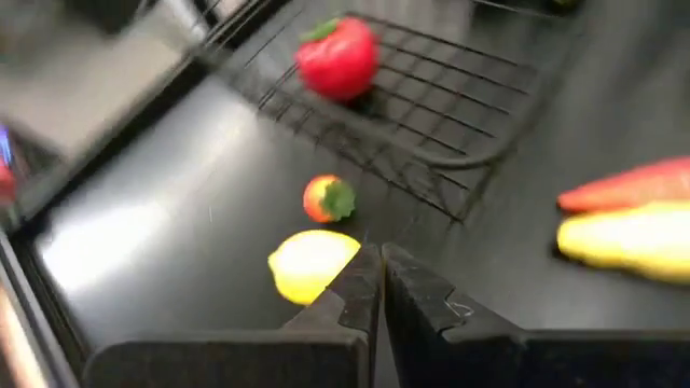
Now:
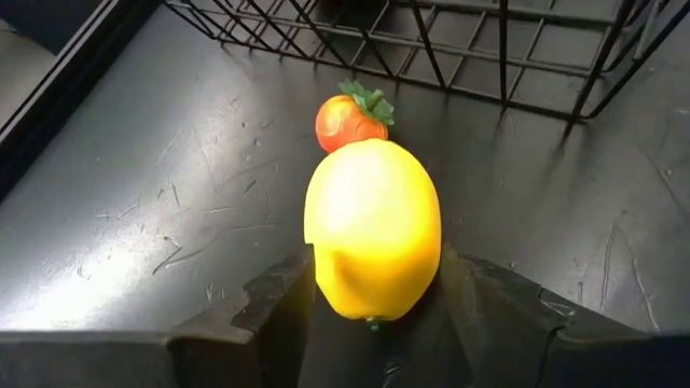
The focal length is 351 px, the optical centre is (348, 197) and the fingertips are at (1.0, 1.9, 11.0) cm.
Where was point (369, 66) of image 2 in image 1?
[348, 154]
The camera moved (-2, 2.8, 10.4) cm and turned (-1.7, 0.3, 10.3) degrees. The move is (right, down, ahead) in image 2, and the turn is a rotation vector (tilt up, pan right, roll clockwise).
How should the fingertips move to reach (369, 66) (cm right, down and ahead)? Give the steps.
Same point in image 1: (348, 154)
Lens distortion: small
Without the rotation = (348, 154) rotated by (1.7, -0.3, -10.3) degrees = (338, 144)
Parallax in y = 144 - 66 = 78 px
Pixels from centre = 144 - 197 = -53 px
Depth = (focal length · move down - pixels from centre · move ahead) / parallax = (351 · 2.8 - (-53) · 10.4) / 78 = (982.8 - (-551.2)) / 78 = 1534 / 78 = 19.7 cm
Right of the camera = (x - centre x) · depth / focal length = (369 - 348) · 19.7 / 351 = 1.2 cm
Down from the camera = (y - centre y) · depth / focal length = (66 - 197) · 19.7 / 351 = -7.4 cm
From the fingertips = (right, down, depth) - fingertips = (1.2, -7.4, 19.7) - (1.0, 1.9, 11.0) = (0.2, -9.3, 8.7) cm
Would the fingertips close on that exact spot? no
